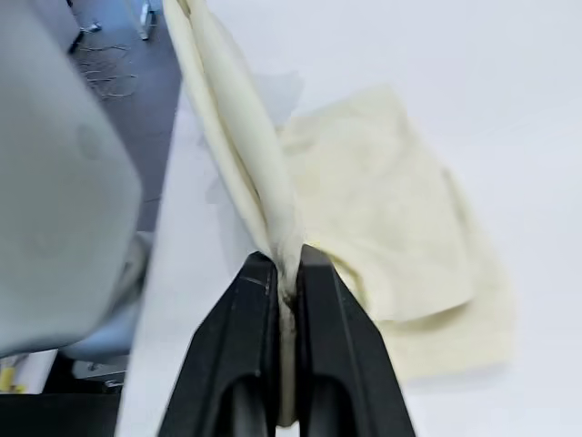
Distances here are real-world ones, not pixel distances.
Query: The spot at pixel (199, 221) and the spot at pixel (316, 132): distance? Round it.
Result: about 5 in
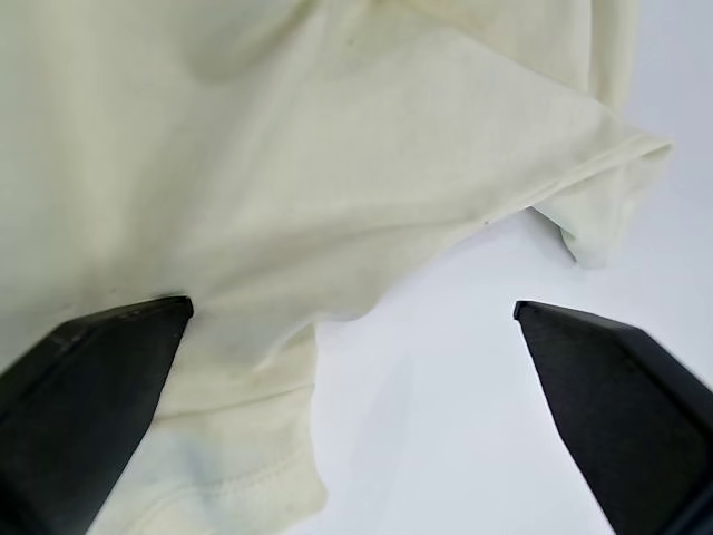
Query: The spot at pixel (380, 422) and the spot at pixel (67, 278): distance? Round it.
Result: about 5 in
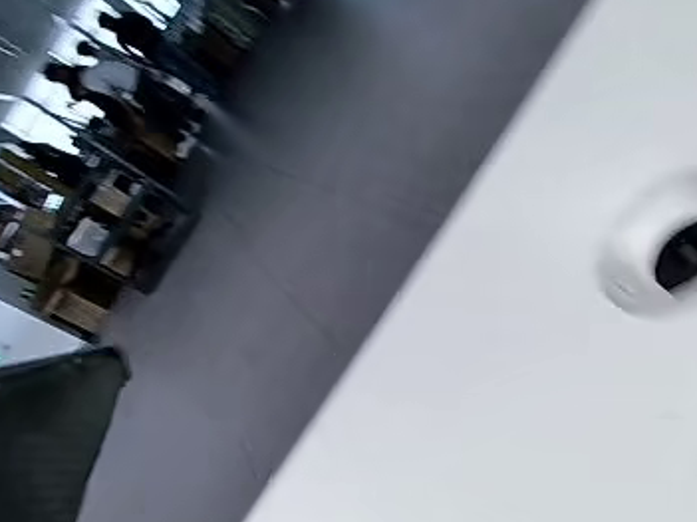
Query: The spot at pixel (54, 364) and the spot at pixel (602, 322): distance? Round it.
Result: about 9 in
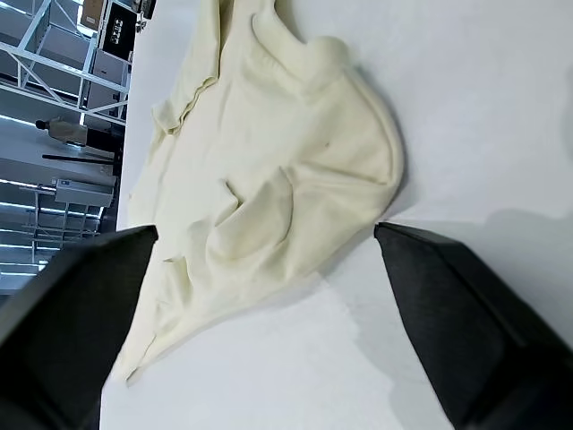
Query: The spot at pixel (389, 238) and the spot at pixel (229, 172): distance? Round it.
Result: about 6 in
